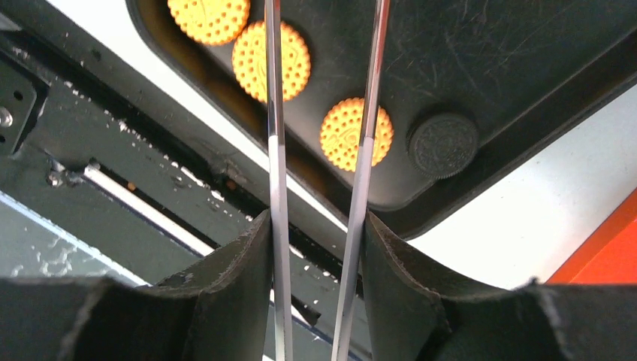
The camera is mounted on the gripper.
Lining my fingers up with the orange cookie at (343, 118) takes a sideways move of 1.6cm to the right.
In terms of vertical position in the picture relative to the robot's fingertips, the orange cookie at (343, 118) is further up.
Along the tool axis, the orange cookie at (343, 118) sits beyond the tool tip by 8.1cm.
